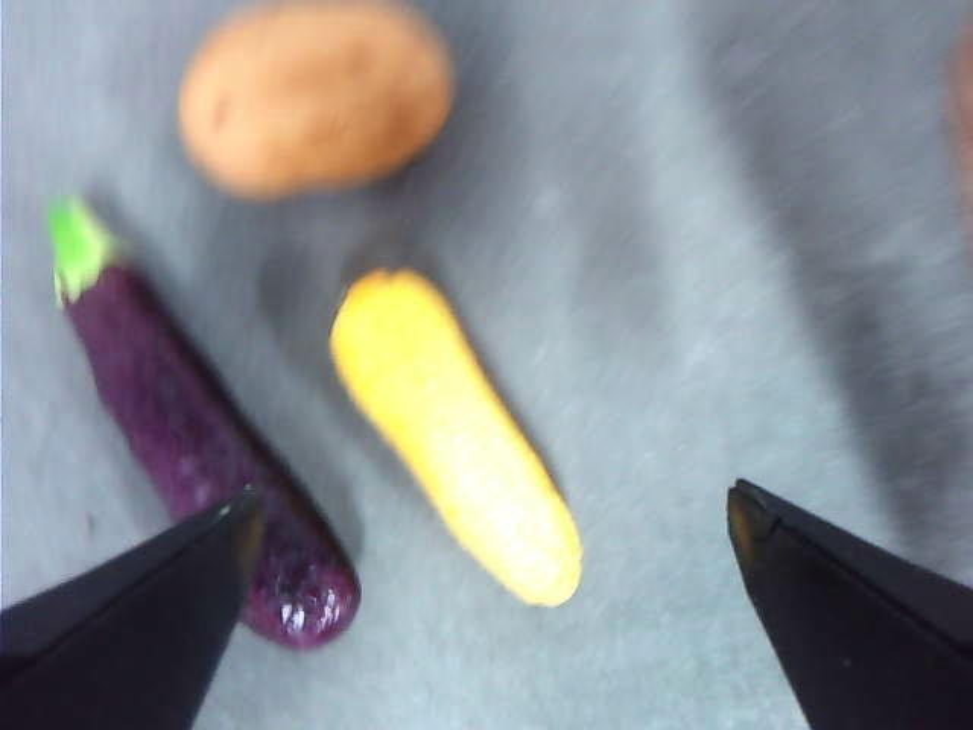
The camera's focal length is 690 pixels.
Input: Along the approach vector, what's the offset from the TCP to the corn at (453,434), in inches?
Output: 3.8 in more.
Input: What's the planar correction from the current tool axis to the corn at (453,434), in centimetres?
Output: Move 1.5 cm to the left and 3.2 cm down.
